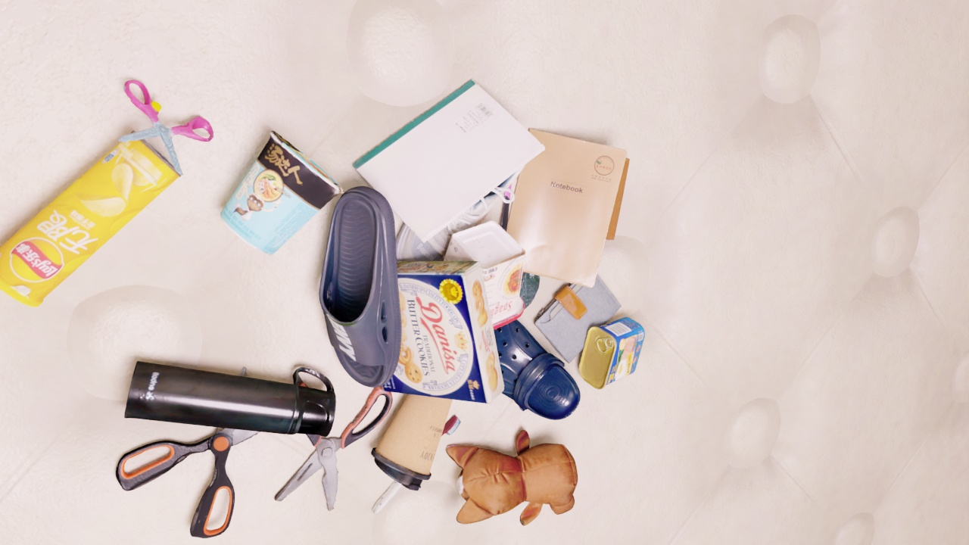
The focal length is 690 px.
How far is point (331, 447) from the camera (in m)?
0.97
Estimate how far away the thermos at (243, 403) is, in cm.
87.8
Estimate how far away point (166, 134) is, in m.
0.77
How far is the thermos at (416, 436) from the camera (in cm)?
99.8
